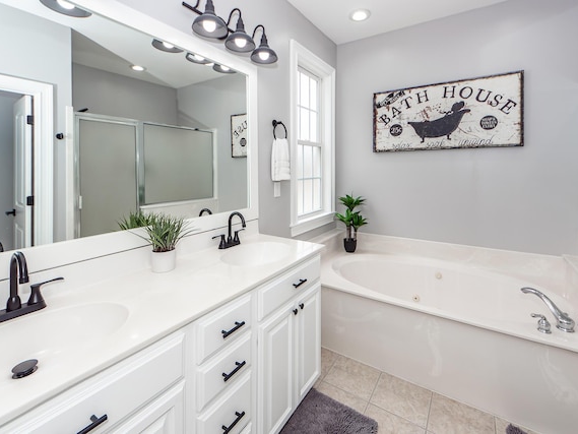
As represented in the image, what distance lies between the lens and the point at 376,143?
2.76 meters

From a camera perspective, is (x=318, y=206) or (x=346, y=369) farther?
(x=318, y=206)

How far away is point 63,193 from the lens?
1.10m

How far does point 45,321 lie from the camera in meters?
0.92

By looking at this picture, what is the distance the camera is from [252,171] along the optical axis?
1.98 metres

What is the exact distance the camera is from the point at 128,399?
2.49ft

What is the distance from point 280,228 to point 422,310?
1.13 metres

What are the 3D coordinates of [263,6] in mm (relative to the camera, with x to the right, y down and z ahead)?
(-169, -1422, 1957)

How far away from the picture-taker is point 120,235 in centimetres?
127

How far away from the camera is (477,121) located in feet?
7.44

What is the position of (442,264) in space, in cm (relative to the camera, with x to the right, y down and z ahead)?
(133, 41, 246)

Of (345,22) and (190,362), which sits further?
(345,22)

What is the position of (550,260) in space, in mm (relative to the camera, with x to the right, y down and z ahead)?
(1981, 331, 2131)

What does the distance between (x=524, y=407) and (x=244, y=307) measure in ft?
5.28

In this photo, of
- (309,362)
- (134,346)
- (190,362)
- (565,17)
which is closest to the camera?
(134,346)

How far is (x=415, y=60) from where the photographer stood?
2.52 metres

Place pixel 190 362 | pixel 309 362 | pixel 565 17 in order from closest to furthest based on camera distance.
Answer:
1. pixel 190 362
2. pixel 309 362
3. pixel 565 17

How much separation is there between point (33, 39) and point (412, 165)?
2.58 m

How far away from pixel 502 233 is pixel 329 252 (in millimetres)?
1449

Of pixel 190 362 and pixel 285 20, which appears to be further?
pixel 285 20

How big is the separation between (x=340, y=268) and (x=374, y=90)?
5.63ft

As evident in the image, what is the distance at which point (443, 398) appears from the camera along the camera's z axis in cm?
172

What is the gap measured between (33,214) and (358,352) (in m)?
1.99
